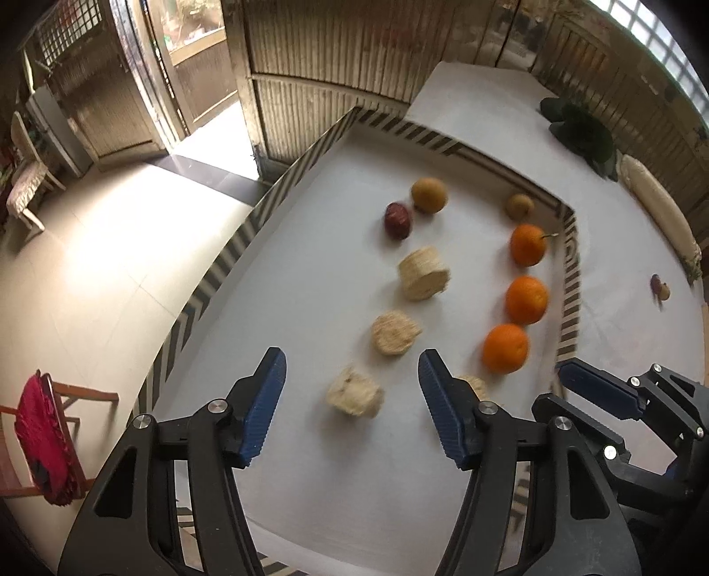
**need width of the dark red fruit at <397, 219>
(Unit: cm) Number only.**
1.9

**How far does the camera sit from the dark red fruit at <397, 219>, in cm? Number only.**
17.9

